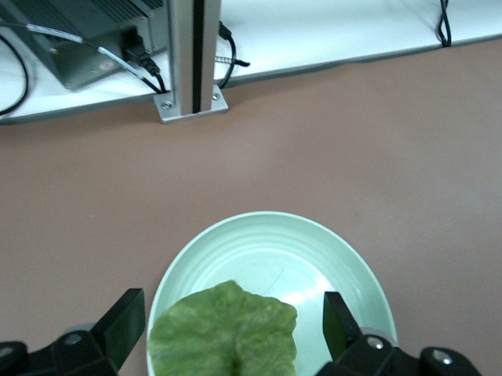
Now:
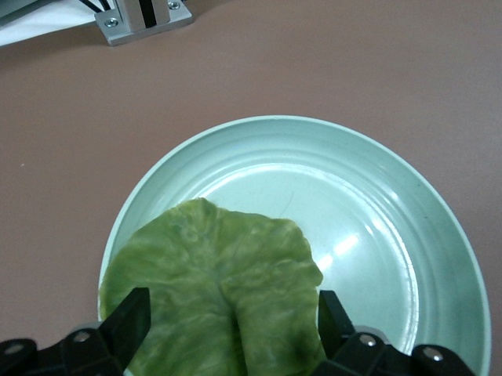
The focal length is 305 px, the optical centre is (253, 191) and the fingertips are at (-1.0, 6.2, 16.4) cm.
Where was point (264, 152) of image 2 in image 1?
[267, 234]
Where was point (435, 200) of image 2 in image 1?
[373, 281]
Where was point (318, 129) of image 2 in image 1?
[307, 225]
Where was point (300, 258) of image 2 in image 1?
[287, 333]
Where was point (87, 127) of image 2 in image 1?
[140, 192]
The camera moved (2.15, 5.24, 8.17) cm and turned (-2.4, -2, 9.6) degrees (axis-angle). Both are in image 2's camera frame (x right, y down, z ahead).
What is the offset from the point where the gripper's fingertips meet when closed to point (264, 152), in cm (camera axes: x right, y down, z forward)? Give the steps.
Same point in image 1: (267, 234)
Lens distortion: small
Corrected for the turn = (267, 234) rotated by (2.4, 2, -9.6) degrees = (283, 217)
Shift in y = 217 - 152 = 65 px
Pixels from centre = 217 - 191 = 26 px
Depth = (focal length * move down - pixels from centre * move ahead) / shift = (305 * 5.24 - 26 * 8.17) / 65 = (1598.2 - 212.42) / 65 = 1385.78 / 65 = 21.3 cm
Right of the camera = (x - centre x) * depth / focal length = (264 - 253) * 21.3 / 305 = 0.8 cm
Down from the camera = (y - centre y) * depth / focal length = (152 - 191) * 21.3 / 305 = -2.7 cm
Offset = (right, down, depth) - fingertips = (0.8, -2.7, 21.3) - (-1.0, 6.2, 16.4) = (1.8, -8.9, 4.9) cm
If I closed now, would that point be between the fingertips? no
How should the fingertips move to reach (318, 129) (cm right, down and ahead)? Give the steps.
Same point in image 1: (307, 225)
Lens distortion: small
Corrected for the turn = (307, 225) rotated by (2.4, 2, -9.6) degrees = (322, 202)
Shift in y = 202 - 129 = 73 px
Pixels from centre = 202 - 191 = 11 px
Depth = (focal length * move down - pixels from centre * move ahead) / shift = (305 * 5.24 - 11 * 8.17) / 73 = (1598.2 - 89.87) / 73 = 1508.33 / 73 = 20.7 cm
Right of the camera = (x - centre x) * depth / focal length = (318 - 253) * 20.7 / 305 = 4.4 cm
Down from the camera = (y - centre y) * depth / focal length = (129 - 191) * 20.7 / 305 = -4.2 cm
Offset = (right, down, depth) - fingertips = (4.4, -4.2, 20.7) - (-1.0, 6.2, 16.4) = (5.4, -10.4, 4.3) cm
If I closed now, would that point be between the fingertips? no
